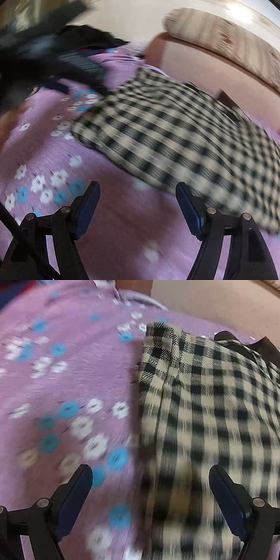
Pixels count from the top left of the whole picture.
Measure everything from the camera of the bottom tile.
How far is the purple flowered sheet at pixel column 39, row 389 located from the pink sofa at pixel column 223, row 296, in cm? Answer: Around 43.3 centimetres, point to point.
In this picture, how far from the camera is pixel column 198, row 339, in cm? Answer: Around 19.7 centimetres.
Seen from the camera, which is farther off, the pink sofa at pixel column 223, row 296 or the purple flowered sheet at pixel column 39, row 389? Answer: It's the pink sofa.
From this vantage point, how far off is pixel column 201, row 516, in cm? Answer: Its depth is about 11.5 centimetres.
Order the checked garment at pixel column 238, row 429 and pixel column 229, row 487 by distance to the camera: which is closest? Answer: The closer one is pixel column 229, row 487.
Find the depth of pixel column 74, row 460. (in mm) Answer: Around 162 millimetres.
